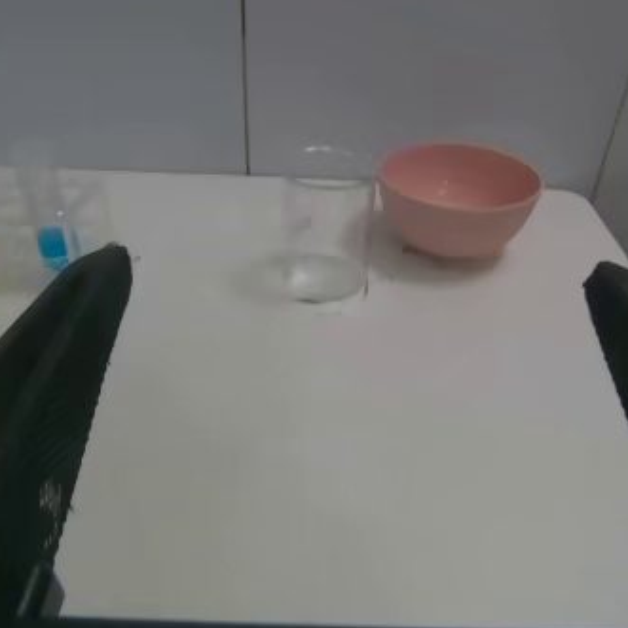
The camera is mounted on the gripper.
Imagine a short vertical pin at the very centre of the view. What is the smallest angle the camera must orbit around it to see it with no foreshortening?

37°

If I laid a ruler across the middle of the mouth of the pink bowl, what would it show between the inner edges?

0.143 metres

